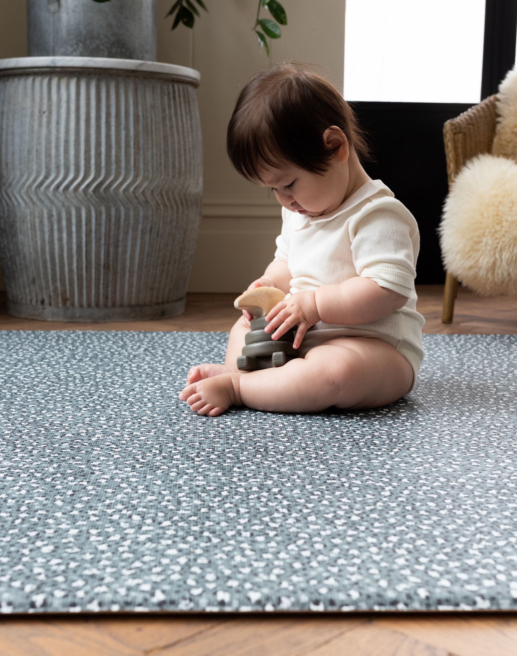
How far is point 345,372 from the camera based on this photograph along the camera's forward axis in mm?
826

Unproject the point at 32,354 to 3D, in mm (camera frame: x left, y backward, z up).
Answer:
(407, -1169, -48)

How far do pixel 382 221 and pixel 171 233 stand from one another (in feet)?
2.94

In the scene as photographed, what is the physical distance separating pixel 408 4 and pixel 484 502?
2179 millimetres

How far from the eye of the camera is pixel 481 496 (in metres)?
0.62

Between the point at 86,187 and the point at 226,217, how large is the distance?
0.69 metres

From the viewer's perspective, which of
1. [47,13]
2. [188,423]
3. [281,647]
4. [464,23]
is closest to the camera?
[281,647]

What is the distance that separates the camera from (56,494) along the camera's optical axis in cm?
61

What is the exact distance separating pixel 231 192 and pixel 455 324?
91 cm

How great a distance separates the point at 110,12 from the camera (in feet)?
5.23

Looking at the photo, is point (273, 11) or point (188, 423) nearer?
point (188, 423)

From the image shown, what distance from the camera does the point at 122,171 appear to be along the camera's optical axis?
62.3 inches

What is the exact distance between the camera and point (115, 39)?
1.60 m

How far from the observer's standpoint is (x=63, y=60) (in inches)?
59.9

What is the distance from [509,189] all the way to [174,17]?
1203 mm

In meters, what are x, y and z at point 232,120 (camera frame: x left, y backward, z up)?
(0.04, -0.88, 0.28)

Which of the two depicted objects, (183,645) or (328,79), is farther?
(328,79)

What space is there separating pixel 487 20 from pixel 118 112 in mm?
1480

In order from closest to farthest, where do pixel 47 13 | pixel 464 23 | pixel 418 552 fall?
1. pixel 418 552
2. pixel 47 13
3. pixel 464 23

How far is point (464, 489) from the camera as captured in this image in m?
0.63

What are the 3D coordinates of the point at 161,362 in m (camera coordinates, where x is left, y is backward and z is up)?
(0.17, -1.14, -0.06)

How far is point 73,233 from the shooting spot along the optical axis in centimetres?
158

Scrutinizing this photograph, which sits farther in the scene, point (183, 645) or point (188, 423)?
point (188, 423)
